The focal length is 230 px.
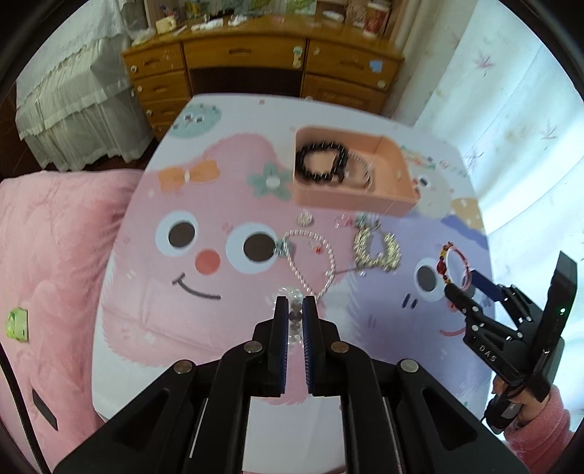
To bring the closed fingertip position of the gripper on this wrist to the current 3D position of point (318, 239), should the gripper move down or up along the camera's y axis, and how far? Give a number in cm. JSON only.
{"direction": "up", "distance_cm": 4.5}

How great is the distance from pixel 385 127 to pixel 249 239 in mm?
370

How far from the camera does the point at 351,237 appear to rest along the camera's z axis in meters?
0.301

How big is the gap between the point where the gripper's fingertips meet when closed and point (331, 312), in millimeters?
149

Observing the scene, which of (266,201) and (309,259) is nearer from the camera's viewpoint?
(309,259)

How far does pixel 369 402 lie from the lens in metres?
0.045

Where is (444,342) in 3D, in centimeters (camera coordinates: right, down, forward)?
(22.8, 14.1, 25.5)

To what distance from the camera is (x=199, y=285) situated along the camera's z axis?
263 millimetres

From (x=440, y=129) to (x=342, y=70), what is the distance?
43.7 cm

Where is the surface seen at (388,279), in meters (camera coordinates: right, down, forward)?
(0.133, 0.043, 0.284)

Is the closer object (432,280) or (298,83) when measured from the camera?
(432,280)

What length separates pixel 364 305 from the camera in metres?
0.269

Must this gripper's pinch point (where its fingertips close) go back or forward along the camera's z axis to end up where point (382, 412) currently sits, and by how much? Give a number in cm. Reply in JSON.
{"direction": "back", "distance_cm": 8.9}

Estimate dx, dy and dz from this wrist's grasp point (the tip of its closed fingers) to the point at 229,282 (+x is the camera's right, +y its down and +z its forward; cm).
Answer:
(-7.5, 0.9, 13.7)

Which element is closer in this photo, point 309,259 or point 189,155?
point 309,259

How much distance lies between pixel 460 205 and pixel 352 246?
0.272 metres

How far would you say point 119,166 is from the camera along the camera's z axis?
1025 mm

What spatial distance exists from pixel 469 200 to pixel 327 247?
34.9cm

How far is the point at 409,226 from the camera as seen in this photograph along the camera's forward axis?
0.317 metres

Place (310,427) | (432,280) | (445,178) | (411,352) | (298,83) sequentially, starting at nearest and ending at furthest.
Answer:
(310,427)
(411,352)
(432,280)
(445,178)
(298,83)

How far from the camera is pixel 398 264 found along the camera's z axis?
292 mm

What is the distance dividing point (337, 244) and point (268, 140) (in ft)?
0.705

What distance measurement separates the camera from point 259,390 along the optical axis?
6.0cm

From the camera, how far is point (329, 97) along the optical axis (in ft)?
2.465

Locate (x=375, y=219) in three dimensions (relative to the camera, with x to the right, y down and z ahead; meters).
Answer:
(0.124, -0.041, 0.314)

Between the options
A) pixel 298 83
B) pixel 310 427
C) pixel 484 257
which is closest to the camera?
pixel 310 427

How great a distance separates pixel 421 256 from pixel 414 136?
0.955 ft
